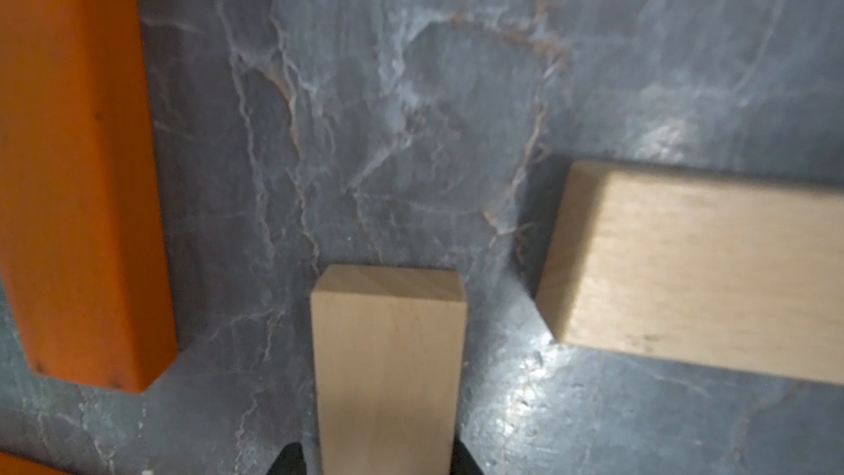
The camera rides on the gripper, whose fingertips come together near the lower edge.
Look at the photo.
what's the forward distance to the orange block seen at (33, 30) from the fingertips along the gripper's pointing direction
11 mm
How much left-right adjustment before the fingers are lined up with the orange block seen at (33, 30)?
Left by 62 mm
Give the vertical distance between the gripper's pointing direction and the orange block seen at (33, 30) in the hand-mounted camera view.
Up by 95 mm
